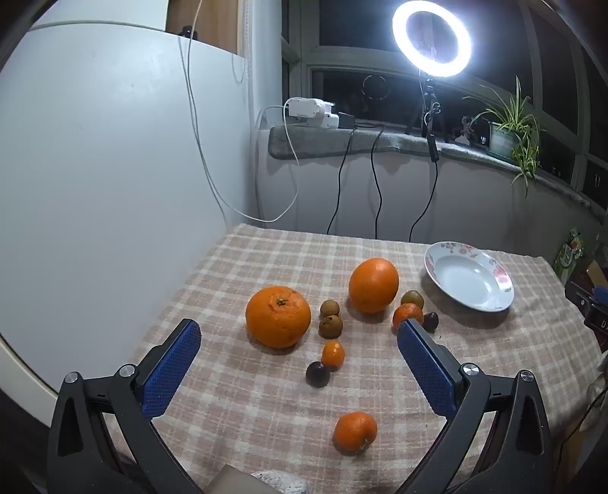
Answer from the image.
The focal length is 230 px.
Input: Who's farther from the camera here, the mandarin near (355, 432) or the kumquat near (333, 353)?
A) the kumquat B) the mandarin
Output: A
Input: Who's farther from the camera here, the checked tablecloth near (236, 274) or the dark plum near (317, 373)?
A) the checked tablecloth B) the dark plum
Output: A
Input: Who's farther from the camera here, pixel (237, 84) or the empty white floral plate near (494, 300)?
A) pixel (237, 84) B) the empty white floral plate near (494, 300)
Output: A
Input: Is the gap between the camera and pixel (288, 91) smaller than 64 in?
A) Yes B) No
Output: A
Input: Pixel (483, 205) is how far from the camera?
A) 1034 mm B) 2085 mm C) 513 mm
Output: C
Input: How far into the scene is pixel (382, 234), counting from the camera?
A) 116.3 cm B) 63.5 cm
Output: B
